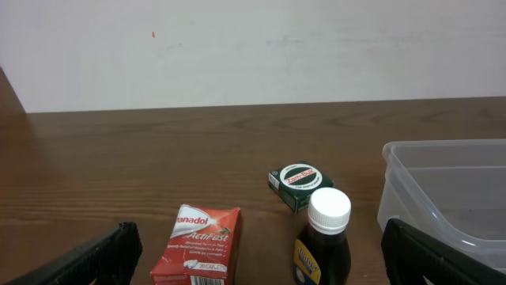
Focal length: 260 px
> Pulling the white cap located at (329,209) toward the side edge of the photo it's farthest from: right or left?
left
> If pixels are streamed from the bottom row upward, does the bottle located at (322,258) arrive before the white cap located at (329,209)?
yes
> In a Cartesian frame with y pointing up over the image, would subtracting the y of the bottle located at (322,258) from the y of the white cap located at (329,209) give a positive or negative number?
positive
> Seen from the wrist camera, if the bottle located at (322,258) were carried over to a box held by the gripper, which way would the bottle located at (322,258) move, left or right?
left
